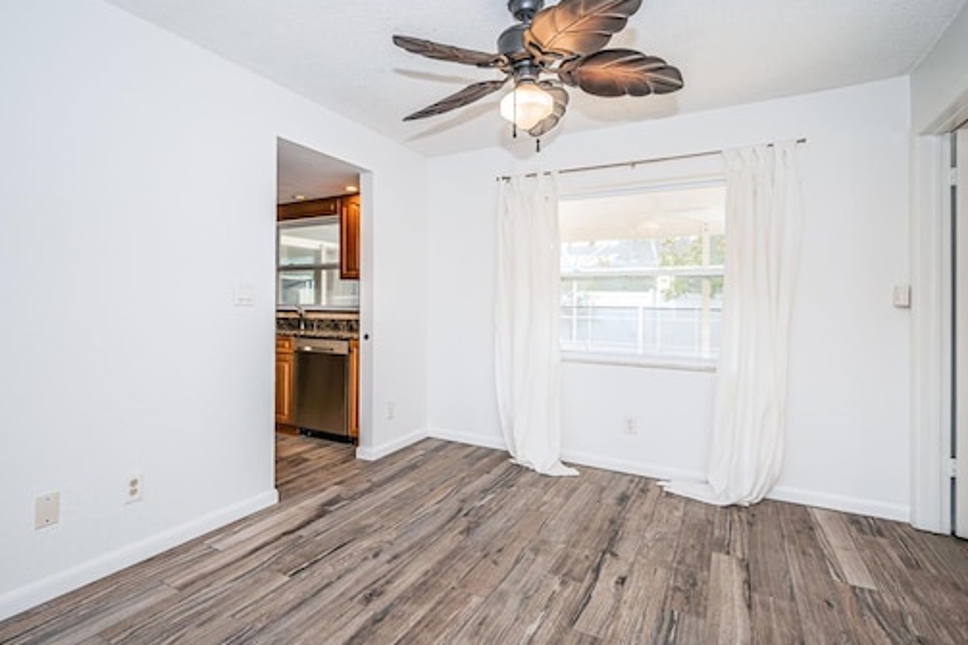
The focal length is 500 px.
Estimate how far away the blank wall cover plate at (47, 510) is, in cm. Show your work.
Edges: (47, 493), (47, 527)
Physical span ≈ 13.5 cm
Span in pixels = 527 - 493 = 34 px
Distance = focal length × physical span / span in pixels = 500 × 13.5 / 34 = 198.5 cm
